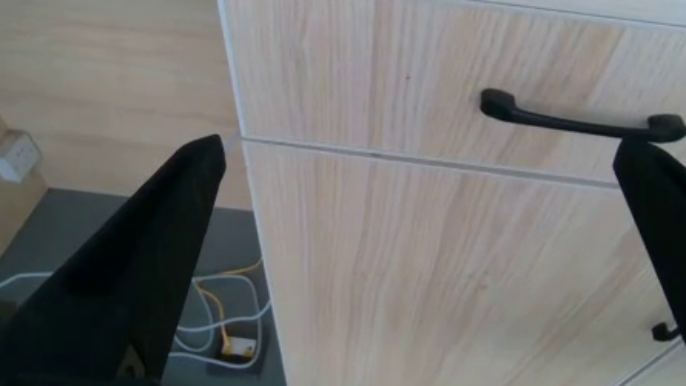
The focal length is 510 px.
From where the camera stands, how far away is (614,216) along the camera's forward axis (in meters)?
0.397

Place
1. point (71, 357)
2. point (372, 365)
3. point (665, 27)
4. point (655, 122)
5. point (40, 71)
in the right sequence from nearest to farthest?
point (71, 357)
point (665, 27)
point (655, 122)
point (372, 365)
point (40, 71)

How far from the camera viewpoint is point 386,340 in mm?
650

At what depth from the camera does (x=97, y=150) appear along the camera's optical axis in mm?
1239

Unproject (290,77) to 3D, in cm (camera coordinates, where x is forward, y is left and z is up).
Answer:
(34.6, 3.5, 7.9)

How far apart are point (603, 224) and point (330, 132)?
0.786 feet

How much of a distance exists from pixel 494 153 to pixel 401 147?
0.227 ft

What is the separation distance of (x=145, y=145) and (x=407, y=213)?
92.5 cm

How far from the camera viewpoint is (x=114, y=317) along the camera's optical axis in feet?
0.261

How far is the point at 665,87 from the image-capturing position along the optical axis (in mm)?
297

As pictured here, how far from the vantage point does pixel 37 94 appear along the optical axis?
111.7 cm

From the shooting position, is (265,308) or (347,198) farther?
(265,308)

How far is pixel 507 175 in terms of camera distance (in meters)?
0.382

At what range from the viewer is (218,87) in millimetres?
1030

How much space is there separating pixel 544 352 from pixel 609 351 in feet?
0.242

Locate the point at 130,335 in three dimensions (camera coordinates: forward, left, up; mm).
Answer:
(82, 33, -22)

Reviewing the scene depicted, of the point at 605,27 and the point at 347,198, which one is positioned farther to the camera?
the point at 347,198

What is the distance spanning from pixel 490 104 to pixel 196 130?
914 millimetres

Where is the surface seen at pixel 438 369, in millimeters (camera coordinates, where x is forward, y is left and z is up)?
(701, -134, -245)

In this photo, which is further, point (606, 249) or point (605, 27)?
point (606, 249)

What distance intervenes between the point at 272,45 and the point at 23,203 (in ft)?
3.982

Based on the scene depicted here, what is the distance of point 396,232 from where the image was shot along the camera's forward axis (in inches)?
18.32

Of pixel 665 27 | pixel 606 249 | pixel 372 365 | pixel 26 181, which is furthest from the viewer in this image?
pixel 26 181
